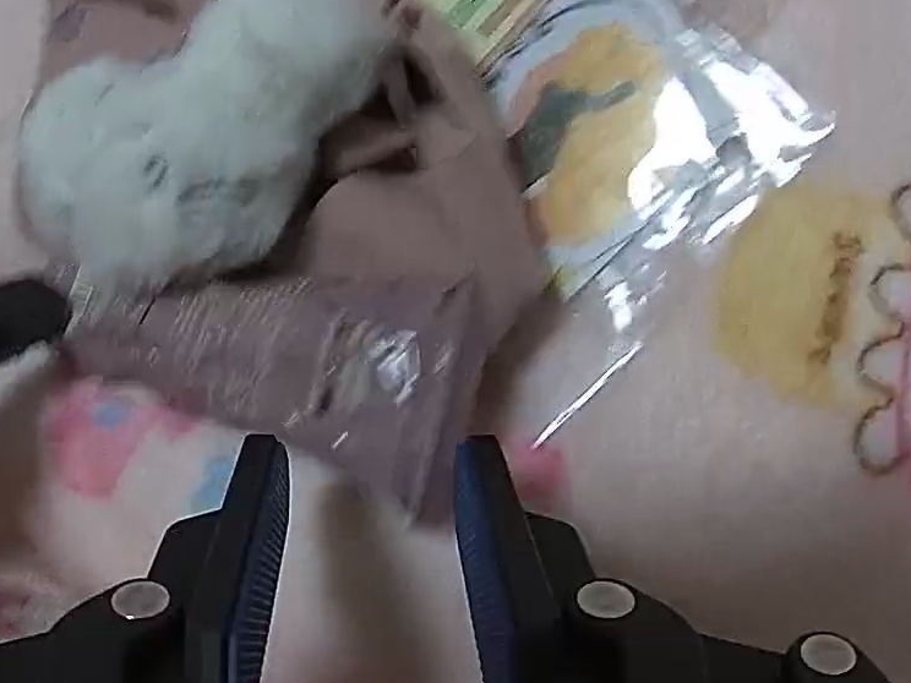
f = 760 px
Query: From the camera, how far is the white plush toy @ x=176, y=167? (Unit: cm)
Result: 14
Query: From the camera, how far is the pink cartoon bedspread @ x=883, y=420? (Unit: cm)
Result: 11
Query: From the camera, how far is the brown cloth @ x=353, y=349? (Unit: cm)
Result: 13
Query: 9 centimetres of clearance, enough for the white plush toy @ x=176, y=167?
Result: yes
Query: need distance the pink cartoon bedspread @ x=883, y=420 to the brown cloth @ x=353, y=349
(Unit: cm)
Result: 10
